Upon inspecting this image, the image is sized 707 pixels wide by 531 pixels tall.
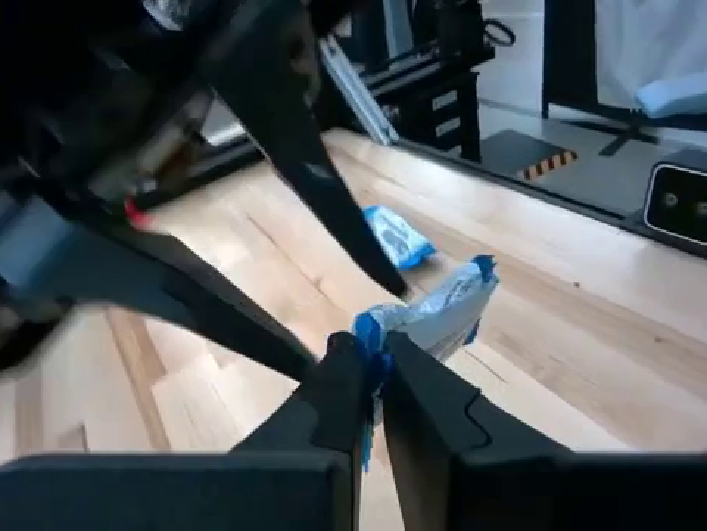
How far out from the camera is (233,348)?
0.125 m

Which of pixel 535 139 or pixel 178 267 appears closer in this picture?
pixel 178 267

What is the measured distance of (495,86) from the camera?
284.4cm

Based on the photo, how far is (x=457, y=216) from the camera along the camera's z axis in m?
0.390

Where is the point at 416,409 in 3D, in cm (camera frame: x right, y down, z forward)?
(0.9, 2.2, 7.2)

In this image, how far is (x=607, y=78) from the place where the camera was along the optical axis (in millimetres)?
2176

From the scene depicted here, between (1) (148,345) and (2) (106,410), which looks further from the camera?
(1) (148,345)

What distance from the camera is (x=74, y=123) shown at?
0.363 ft

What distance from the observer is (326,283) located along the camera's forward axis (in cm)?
35.2

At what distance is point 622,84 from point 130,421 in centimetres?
242.2

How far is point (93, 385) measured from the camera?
0.314m

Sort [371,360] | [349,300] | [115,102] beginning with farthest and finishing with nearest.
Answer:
[349,300] → [115,102] → [371,360]

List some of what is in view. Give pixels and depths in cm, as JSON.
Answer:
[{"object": "blue-and-white wrapped candy", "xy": [432, 313], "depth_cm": 12.7}]

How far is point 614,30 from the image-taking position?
6.724 ft

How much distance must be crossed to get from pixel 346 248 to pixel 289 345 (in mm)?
30

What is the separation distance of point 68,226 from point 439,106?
0.639 m

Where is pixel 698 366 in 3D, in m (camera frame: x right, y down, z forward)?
(0.167, 0.049, 0.237)

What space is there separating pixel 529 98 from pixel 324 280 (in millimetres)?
2666
